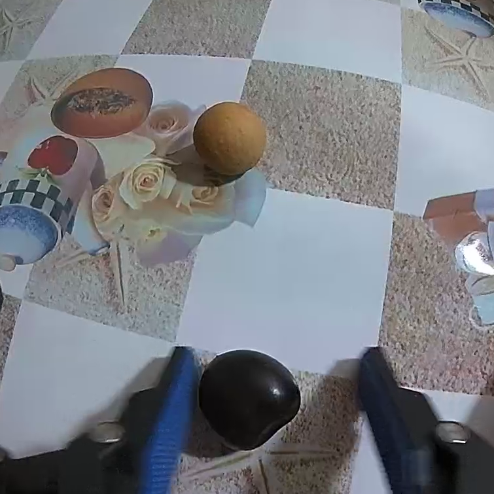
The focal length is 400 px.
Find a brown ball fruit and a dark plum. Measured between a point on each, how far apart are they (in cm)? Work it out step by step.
Brown ball fruit: at (228, 137), depth ≈ 13.0 cm
Dark plum: at (248, 408), depth ≈ 10.3 cm
Difference in the image plane ≈ 8.1 cm
Depth difference = 13.0 − 10.3 = 2.7 cm
Distance = √(difference in the image plane² + depth difference²) = √(8.1² + 2.7²) = 8.5 cm
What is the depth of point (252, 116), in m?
0.134
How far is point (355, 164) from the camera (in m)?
0.148
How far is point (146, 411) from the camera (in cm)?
8.7
